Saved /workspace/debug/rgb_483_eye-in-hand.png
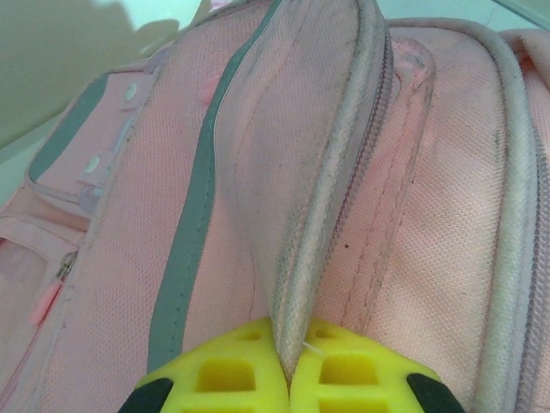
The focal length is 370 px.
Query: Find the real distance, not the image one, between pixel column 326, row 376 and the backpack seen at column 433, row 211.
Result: Going straight from pixel column 326, row 376 to the backpack seen at column 433, row 211 covers 4.4 cm.
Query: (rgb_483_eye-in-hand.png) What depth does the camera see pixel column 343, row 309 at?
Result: The distance between the camera and pixel column 343, row 309 comes out to 8.5 cm.
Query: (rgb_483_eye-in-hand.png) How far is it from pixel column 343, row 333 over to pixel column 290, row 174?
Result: The estimated distance from pixel column 290, row 174 to pixel column 343, row 333 is 3.8 cm.
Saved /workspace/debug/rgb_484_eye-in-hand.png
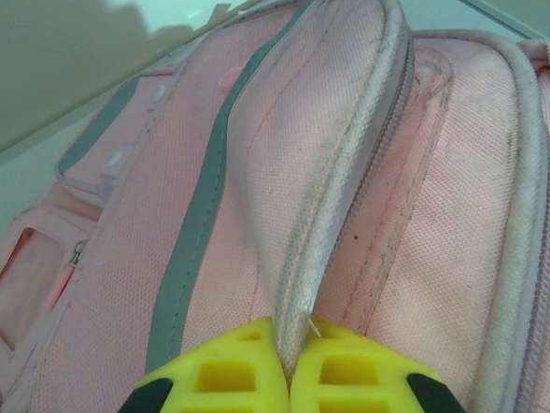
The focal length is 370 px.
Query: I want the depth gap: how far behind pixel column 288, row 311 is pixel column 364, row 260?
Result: The depth of pixel column 364, row 260 minus the depth of pixel column 288, row 311 comes out to 2.1 cm.
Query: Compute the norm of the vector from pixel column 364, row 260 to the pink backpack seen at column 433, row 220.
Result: As the crow flies, pixel column 364, row 260 to the pink backpack seen at column 433, row 220 is 2.1 cm.
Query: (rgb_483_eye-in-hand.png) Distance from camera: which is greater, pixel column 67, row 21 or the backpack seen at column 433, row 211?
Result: When pixel column 67, row 21 and the backpack seen at column 433, row 211 are compared by camera distance, the farther is pixel column 67, row 21.
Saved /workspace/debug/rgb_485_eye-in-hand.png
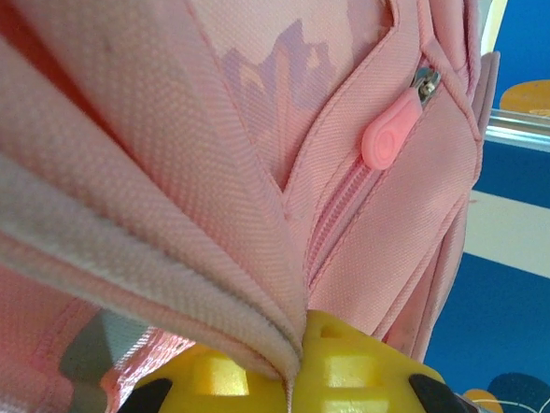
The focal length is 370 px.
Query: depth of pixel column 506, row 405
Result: Relative to the camera, pixel column 506, row 405 sits at a depth of 55.2 cm.
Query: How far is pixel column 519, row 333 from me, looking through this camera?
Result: The z-distance from the camera to pixel column 519, row 333 is 56.9 cm.
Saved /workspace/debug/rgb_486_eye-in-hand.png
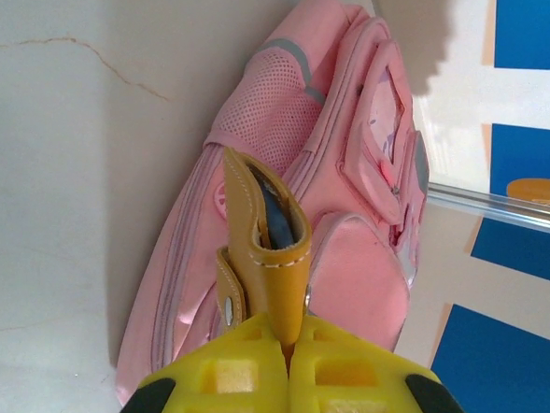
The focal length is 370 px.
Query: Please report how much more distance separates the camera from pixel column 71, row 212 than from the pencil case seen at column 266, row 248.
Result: The depth gap between the pencil case seen at column 266, row 248 and the farther pixel column 71, row 212 is 14.1 cm.
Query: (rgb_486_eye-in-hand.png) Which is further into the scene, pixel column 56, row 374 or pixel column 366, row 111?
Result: Between pixel column 56, row 374 and pixel column 366, row 111, the more distant from the lens is pixel column 366, row 111.
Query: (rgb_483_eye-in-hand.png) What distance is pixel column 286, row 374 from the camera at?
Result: Measured from the camera, pixel column 286, row 374 is 6.8 cm away.
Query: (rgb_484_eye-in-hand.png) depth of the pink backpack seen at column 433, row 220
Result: The range from the camera to the pink backpack seen at column 433, row 220 is 9.6 cm.
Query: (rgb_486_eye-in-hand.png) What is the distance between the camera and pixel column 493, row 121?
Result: The z-distance from the camera to pixel column 493, row 121 is 59.3 cm.
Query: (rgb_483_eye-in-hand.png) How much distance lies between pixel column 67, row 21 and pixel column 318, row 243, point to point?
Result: As the crow flies, pixel column 67, row 21 to pixel column 318, row 243 is 40.6 cm.
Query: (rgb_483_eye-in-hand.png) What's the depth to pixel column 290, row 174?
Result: In camera coordinates, pixel column 290, row 174 has a depth of 8.8 cm.
